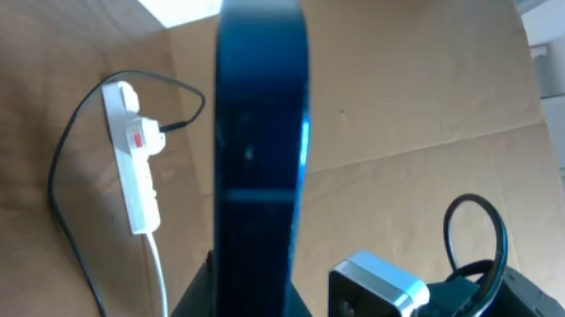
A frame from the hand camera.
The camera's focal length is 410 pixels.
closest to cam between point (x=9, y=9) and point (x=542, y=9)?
point (x=9, y=9)
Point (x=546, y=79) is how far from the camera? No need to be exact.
274 cm
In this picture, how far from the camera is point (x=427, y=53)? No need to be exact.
90 cm
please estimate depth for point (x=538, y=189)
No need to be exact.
89 cm
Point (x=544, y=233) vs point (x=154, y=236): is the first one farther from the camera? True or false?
true
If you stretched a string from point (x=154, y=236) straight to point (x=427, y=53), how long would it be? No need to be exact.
67 cm
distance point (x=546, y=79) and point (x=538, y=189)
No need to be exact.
225 cm
